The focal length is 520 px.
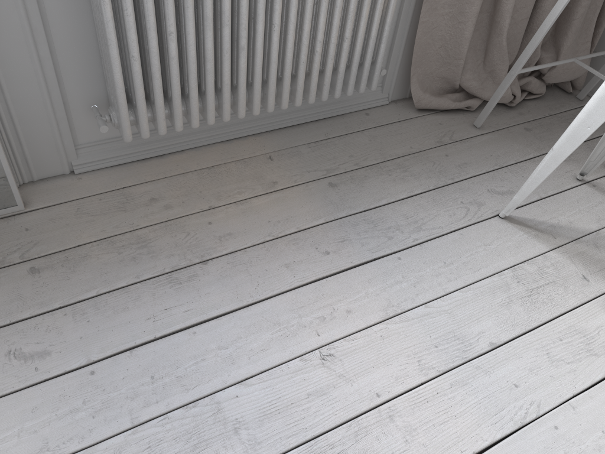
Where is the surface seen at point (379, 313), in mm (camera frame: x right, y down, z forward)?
(187, 216, 1281)

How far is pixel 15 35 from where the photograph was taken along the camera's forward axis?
1207mm

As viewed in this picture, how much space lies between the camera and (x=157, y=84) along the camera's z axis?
134 centimetres

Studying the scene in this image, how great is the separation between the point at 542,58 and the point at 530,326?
1.17 m

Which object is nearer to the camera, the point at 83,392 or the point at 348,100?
the point at 83,392

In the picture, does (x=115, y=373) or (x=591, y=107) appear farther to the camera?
(x=591, y=107)

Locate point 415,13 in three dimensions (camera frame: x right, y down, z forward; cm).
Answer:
(38, -70, 174)

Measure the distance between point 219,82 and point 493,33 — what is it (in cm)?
95

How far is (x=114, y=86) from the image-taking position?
50.9 inches

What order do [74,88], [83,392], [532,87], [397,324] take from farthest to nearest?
[532,87], [74,88], [397,324], [83,392]

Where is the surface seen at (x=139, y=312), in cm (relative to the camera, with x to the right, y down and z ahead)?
(-38, 20, 121)

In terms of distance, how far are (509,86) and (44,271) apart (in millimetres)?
1639

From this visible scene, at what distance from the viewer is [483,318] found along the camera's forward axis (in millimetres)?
1304

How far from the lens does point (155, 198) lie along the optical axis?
1480mm

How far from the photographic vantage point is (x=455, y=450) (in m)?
1.06

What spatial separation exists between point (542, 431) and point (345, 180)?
0.85 m

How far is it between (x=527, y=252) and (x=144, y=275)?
1044 millimetres

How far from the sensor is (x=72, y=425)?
3.35 feet

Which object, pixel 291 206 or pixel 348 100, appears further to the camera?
pixel 348 100

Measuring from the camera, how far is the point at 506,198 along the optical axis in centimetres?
164

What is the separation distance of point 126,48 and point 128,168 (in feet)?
1.29

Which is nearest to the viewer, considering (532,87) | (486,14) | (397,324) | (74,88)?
(397,324)

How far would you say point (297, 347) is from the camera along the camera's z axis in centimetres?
119
